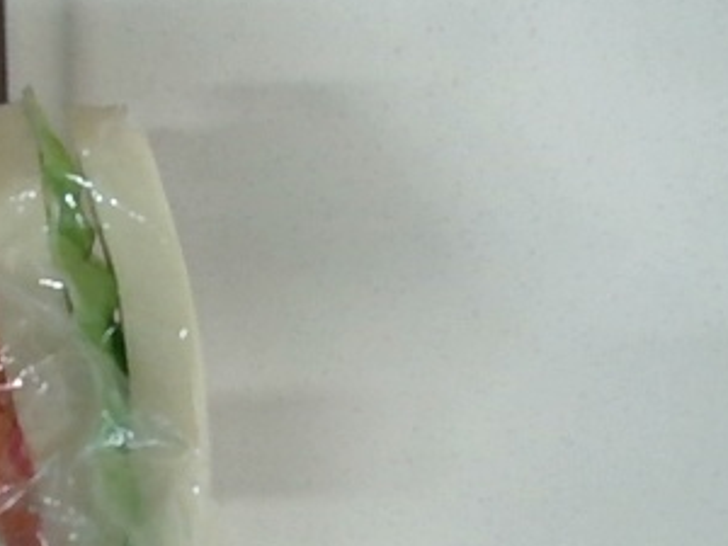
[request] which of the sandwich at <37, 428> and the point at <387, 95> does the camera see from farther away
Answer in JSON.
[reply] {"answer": "point at <387, 95>"}
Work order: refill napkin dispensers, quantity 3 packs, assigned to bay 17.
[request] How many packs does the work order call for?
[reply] The work order calls for 3 packs.
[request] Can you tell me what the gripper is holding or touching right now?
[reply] No gripper fingers are clearly visible, so I can't tell whether it is holding or touching anything.
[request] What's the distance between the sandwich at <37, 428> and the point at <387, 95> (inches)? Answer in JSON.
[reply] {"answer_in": 4.6}
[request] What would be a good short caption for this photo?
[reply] Plastic-wrapped sandwich on a pale surface
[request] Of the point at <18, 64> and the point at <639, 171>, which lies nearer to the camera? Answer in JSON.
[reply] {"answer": "point at <18, 64>"}
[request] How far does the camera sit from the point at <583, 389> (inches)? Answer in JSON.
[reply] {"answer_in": 9.7}
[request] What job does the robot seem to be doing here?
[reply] It may be about to pick up or have just set down a wrapped sandwich, but no action is clearly shown.
